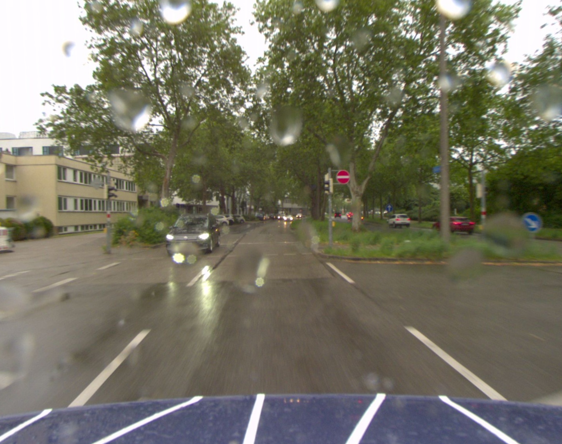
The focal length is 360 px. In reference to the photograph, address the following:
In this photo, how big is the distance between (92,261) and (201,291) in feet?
26.0

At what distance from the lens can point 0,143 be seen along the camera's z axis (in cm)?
6935

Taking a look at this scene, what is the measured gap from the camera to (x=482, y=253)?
11.5 m

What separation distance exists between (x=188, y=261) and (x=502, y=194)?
3536 cm

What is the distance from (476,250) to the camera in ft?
37.2

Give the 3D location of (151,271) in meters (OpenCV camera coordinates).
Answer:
(-3.96, 1.48, 10.54)

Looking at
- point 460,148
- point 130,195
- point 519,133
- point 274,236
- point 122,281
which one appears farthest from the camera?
point 130,195

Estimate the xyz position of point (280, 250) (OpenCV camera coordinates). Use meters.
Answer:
(-0.10, 1.22, 15.10)

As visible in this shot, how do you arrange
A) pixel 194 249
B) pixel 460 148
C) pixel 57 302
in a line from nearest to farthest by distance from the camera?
1. pixel 57 302
2. pixel 194 249
3. pixel 460 148

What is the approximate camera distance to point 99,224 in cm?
3849

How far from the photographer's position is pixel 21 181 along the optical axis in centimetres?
3066

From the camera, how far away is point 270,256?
1323 cm

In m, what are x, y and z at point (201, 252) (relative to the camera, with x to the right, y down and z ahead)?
(-3.55, 1.34, 15.33)

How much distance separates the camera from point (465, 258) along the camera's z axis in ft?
37.6

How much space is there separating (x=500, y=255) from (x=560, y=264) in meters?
1.74

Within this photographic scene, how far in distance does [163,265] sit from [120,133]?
56.2 ft

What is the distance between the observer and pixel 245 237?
935 inches

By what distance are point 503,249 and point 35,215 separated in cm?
2875

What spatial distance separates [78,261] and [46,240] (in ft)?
37.1

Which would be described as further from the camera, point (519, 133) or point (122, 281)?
point (519, 133)

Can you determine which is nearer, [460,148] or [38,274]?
[38,274]

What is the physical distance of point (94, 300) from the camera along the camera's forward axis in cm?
708

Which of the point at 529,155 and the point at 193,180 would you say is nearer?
the point at 529,155
